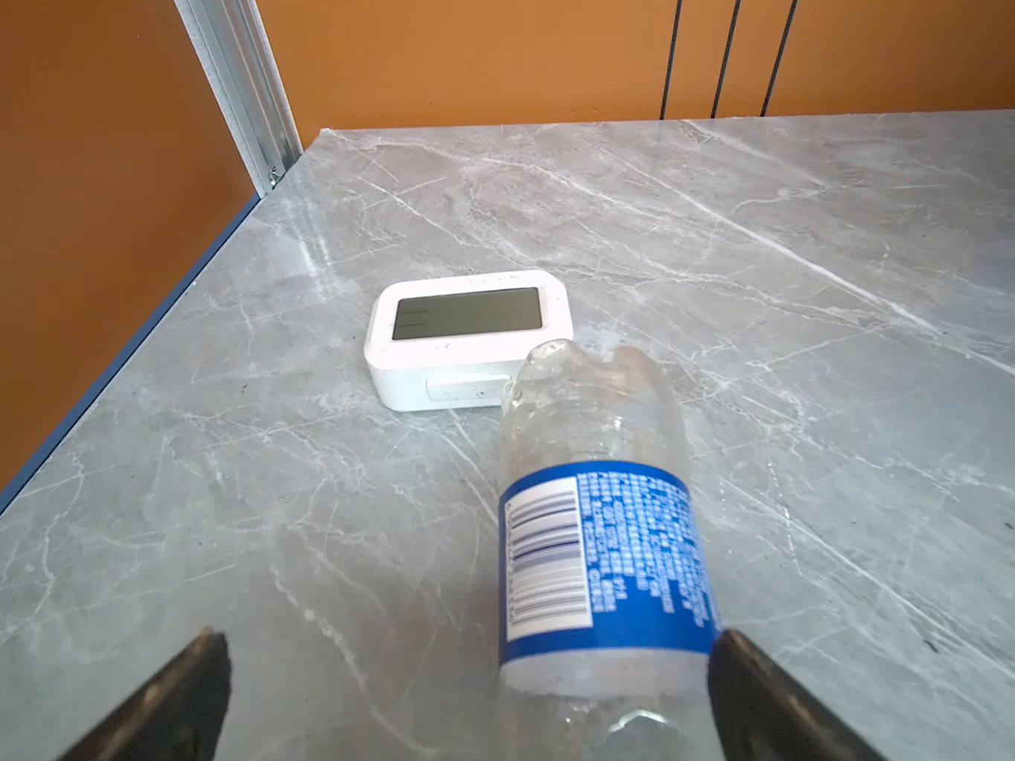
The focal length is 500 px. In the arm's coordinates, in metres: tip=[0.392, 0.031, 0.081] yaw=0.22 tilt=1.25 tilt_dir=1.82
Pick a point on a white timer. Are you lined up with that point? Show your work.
White timer: at (470, 338)
Where the gripper would land if lowered straight down: (490, 746)
Gap right in the picture ≈ 0.000 m
Gap up in the picture ≈ 0.126 m
Picture right, in the arm's axes = (cos(yaw), sin(yaw)) = (cos(0.22), sin(0.22)) = (0.976, 0.218)
Picture up, in the arm's axes = (-sin(yaw), cos(yaw)) = (-0.218, 0.976)
Move = gap right * picture right + gap up * picture up = 0.000 * (0.976, 0.218) + 0.126 * (-0.218, 0.976) = (-0.027, 0.123) m
Goal = tip + move = (0.392, 0.031) + (-0.027, 0.123) = (0.365, 0.154) m
Distance to move = sqrt((-0.027)^2 + 0.123^2) = 0.126 m
Lined up (within 0.02 m)? 0.126 >= 0.02, so no
